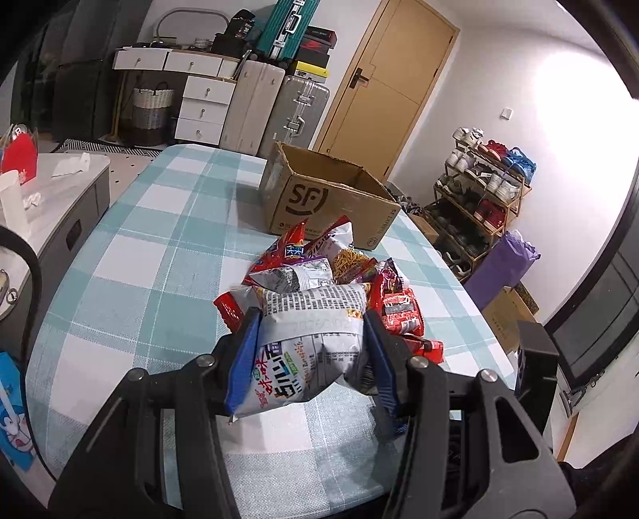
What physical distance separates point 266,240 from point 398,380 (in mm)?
335

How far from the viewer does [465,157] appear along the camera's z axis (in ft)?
5.689

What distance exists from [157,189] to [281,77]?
1.606m

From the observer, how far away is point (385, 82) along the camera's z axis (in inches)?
84.49

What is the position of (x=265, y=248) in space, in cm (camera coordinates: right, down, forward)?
(-7.2, -0.7, 36.5)

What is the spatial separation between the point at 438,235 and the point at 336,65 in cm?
193.3

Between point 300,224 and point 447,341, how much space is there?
0.302 m

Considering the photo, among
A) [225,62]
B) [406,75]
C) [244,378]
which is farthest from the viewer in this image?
[406,75]

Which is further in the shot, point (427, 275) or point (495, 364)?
point (427, 275)

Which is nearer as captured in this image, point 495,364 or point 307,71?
point 495,364

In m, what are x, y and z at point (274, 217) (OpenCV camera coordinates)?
(-0.062, -0.056, 0.388)

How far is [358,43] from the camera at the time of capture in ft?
5.899

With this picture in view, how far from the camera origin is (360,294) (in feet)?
0.394

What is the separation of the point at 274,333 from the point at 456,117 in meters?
3.076

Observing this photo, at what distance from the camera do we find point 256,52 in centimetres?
136.3

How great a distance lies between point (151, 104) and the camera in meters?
1.375

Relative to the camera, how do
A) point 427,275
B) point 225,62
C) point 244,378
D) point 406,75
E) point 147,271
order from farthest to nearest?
point 406,75 → point 225,62 → point 427,275 → point 147,271 → point 244,378

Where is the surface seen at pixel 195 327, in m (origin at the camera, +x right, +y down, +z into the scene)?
(-0.122, 0.077, 0.225)

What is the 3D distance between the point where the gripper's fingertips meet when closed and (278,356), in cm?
4.3

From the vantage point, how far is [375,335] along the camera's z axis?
0.092m

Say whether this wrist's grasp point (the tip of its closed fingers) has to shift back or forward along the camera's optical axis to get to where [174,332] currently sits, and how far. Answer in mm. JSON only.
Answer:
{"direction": "forward", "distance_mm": 79}

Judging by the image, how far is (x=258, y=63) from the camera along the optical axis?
1370mm

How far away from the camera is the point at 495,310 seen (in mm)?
1326

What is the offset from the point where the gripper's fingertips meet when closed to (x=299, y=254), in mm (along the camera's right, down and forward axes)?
(-18, -33, 175)

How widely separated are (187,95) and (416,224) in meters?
2.099

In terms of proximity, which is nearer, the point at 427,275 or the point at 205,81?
the point at 427,275

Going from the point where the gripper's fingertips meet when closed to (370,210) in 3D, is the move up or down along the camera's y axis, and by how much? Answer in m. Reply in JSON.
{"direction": "up", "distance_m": 0.109}
